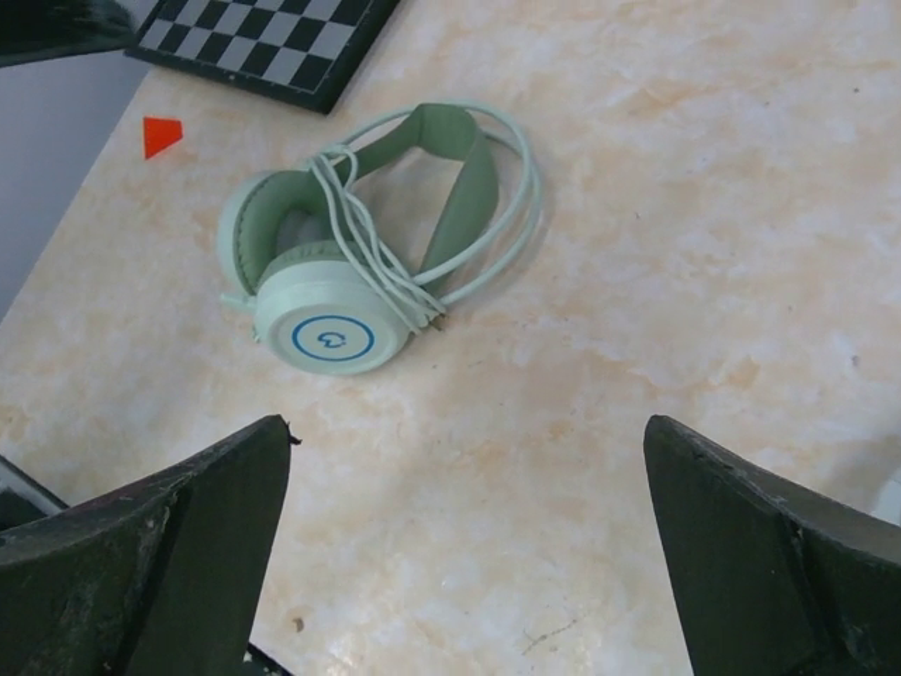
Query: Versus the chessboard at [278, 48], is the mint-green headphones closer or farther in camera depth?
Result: closer
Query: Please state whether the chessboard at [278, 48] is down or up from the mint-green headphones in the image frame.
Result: up
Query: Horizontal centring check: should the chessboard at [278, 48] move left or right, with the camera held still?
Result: right
